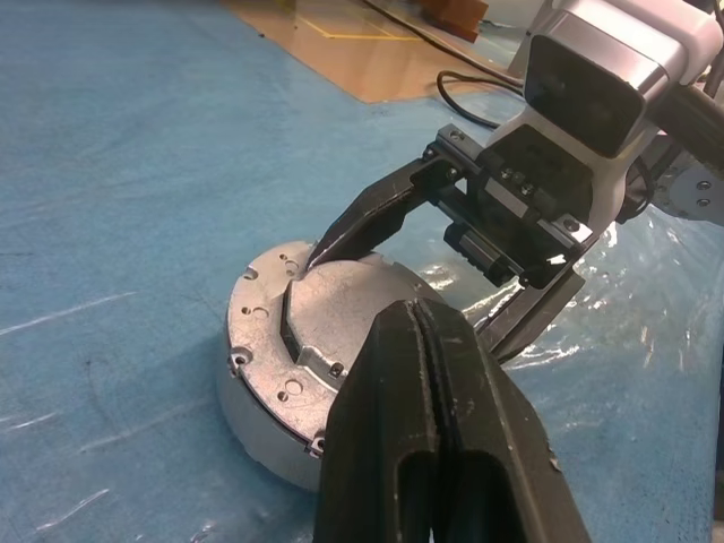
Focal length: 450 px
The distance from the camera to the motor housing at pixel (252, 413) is 0.130 metres.
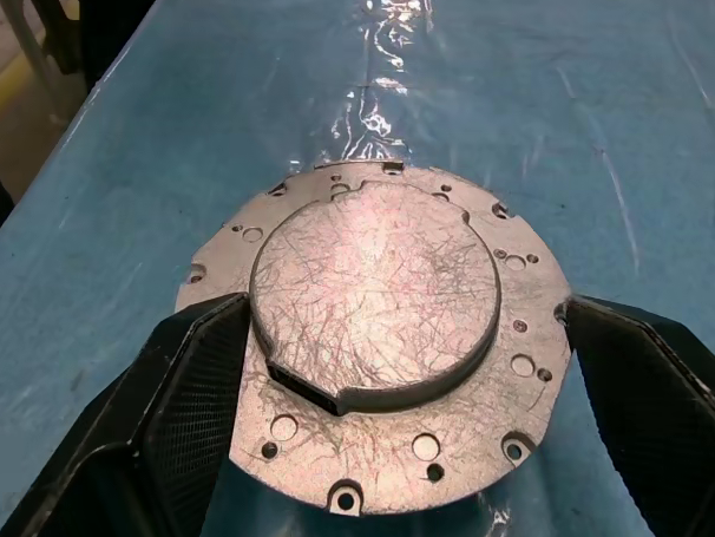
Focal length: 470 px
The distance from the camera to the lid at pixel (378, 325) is 0.099 metres.
